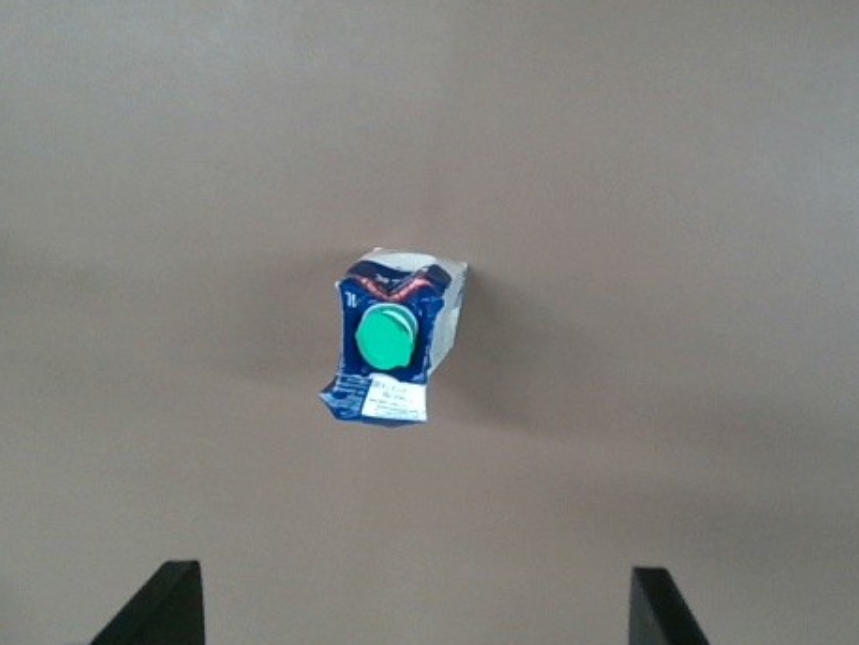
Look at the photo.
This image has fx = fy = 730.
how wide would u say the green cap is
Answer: ~3.3cm
